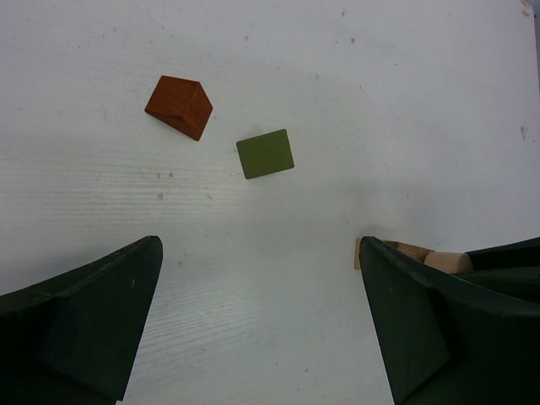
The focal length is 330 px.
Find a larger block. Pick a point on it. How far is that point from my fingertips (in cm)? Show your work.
Where the fingertips would meet: pixel (257, 259), depth: about 14.8 cm
Larger block: pixel (179, 103), depth: about 20.5 cm
Ahead = object depth - fingertip depth = 20.5 - 14.8 = 5.7 cm
Right of the fingertips: about -5.2 cm
Down from the fingertips: about -8.8 cm
Total distance = sqrt(ahead^2 + right^2 + down^2) = sqrt(5.7^2 + (-5.2)^2 + (-8.8)^2) = 11.7 cm
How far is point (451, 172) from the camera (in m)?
0.428
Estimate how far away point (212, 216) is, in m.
0.231
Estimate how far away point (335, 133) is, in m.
0.306
